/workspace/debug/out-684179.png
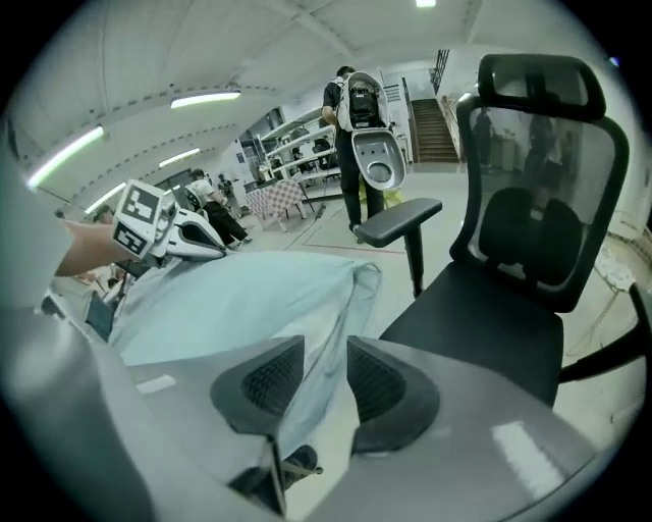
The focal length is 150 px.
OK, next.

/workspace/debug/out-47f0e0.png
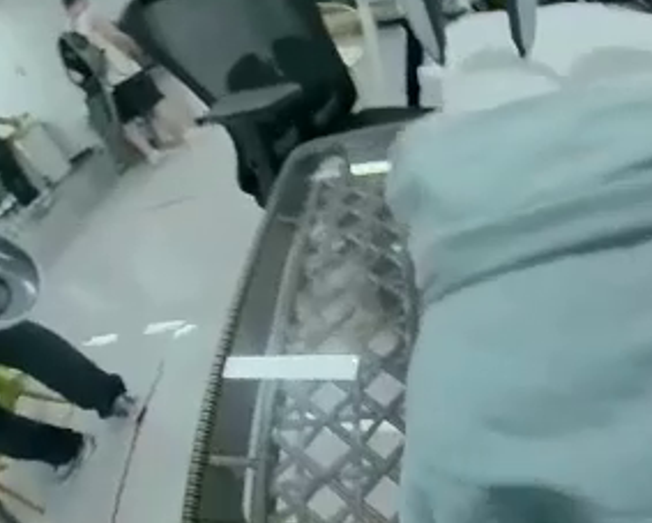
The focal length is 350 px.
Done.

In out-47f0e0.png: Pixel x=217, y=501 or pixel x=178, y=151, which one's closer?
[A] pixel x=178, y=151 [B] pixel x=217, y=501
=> [B] pixel x=217, y=501
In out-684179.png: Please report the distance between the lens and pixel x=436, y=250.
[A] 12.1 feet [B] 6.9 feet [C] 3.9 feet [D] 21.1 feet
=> [C] 3.9 feet
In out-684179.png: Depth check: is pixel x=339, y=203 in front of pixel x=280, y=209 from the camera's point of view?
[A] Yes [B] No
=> [B] No
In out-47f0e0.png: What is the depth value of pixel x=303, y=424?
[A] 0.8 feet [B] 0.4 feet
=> [A] 0.8 feet
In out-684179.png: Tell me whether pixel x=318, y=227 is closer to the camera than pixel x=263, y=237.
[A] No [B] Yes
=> [B] Yes
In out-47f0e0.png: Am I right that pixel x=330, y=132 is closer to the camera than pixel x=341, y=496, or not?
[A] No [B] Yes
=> [A] No
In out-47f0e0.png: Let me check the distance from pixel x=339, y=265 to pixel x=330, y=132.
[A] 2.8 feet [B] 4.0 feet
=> [A] 2.8 feet
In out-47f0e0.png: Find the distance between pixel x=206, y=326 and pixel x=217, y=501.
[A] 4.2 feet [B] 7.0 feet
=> [A] 4.2 feet
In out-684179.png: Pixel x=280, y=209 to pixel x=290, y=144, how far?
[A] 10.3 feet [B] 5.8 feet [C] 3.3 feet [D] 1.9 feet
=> [B] 5.8 feet
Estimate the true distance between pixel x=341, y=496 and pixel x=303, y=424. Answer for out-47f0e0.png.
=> 0.2 feet
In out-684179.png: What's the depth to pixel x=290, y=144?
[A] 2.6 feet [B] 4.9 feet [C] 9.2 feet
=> [C] 9.2 feet
